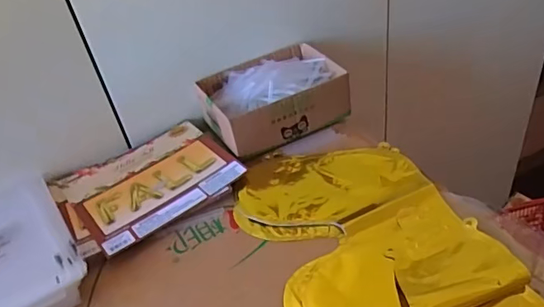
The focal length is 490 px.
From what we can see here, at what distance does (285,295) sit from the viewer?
48.0 cm

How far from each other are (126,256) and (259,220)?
0.500 ft

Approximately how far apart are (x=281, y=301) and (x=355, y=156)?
0.765ft

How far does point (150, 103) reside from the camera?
72.4 cm

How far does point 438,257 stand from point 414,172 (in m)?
0.129

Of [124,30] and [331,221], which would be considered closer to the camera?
[331,221]

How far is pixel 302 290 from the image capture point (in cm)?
48.0

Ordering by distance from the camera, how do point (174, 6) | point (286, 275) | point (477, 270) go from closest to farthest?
point (477, 270), point (286, 275), point (174, 6)

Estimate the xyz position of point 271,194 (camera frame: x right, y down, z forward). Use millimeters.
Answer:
(0, 51, 599)

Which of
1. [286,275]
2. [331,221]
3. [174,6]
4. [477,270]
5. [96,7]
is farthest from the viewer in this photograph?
[174,6]

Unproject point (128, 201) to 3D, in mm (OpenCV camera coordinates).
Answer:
(-176, 59, 607)

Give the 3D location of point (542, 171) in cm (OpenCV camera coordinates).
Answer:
(125.1, 8.4, 219.0)

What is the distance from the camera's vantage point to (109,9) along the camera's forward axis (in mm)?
632

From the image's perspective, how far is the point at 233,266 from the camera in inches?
20.53

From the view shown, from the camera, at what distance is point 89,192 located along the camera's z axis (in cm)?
63.2

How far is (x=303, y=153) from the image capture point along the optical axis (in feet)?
2.153

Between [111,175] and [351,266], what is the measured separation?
1.144ft

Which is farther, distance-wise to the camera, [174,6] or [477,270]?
[174,6]

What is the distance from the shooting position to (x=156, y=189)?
2.034 feet

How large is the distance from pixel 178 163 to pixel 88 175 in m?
0.124

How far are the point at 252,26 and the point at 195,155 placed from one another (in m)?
0.246

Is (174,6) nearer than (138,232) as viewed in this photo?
No

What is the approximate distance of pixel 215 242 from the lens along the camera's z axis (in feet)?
1.822
